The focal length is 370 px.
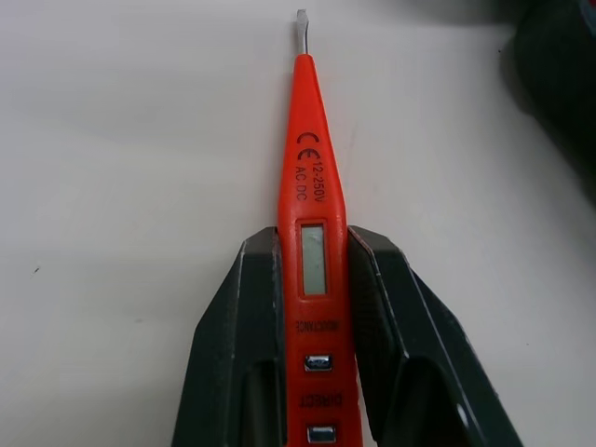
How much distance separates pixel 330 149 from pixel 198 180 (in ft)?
0.12

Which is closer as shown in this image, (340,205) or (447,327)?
(447,327)

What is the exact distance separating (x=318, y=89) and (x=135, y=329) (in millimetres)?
80

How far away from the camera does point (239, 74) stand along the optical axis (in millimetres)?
111

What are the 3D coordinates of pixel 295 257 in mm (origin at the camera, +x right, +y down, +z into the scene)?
(-1, 8, 87)

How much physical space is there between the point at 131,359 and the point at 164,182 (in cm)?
4.7

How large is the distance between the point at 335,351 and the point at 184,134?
0.236 ft

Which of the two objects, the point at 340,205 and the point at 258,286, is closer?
the point at 258,286

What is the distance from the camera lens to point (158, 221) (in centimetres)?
9.8

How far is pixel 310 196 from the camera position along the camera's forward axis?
9.2cm

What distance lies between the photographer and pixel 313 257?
8.7 cm

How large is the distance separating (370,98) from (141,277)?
0.08 m

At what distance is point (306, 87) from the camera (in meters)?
0.10

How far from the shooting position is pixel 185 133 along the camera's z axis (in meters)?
0.10

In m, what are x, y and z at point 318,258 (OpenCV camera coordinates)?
(0.005, 0.009, 0.087)

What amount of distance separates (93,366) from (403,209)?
0.292 feet

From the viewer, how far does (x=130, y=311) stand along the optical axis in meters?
0.09

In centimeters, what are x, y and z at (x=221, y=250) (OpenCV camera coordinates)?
(-2.1, 0.7, 9.7)

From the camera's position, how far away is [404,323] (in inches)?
2.41

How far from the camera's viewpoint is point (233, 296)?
66 millimetres

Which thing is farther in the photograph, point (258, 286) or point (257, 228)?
point (257, 228)
